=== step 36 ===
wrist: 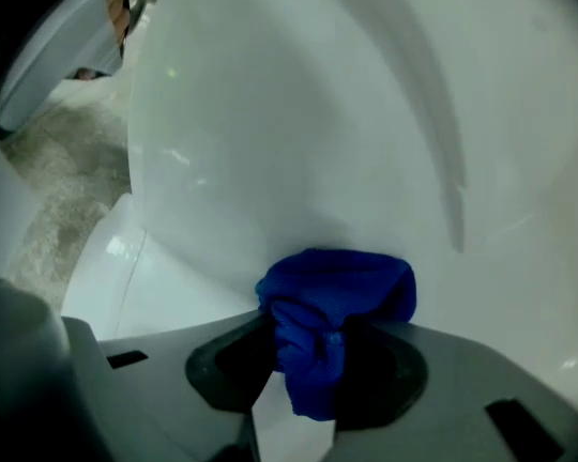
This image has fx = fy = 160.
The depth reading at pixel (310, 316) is 3.3 inches.
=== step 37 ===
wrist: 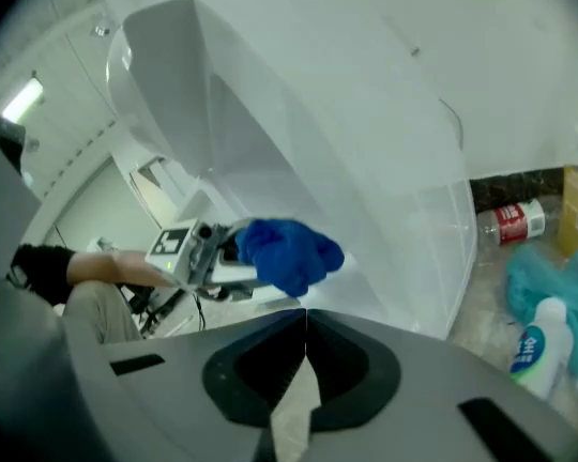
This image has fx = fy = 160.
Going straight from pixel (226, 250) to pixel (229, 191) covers 5.4 inches.
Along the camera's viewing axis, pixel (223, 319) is 25.3 inches out.
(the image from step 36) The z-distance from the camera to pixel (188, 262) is 3.5 inches.
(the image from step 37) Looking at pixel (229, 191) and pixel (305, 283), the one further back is pixel (229, 191).
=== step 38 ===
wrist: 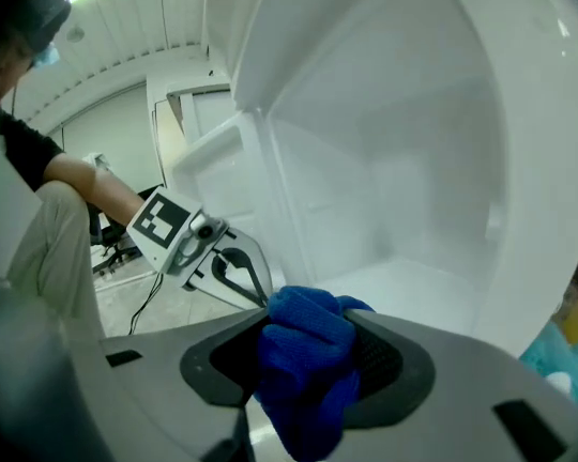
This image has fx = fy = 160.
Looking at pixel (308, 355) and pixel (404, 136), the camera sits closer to pixel (308, 355).
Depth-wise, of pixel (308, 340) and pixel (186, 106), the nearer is pixel (308, 340).
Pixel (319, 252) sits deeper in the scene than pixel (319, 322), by 7.4 inches.
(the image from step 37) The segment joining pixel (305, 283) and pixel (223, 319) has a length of 26.8 inches.
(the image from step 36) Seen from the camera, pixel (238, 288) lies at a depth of 3.5 inches.
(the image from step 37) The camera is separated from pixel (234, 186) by 11.5 inches.
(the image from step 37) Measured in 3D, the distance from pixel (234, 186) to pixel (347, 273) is 10.5 inches.
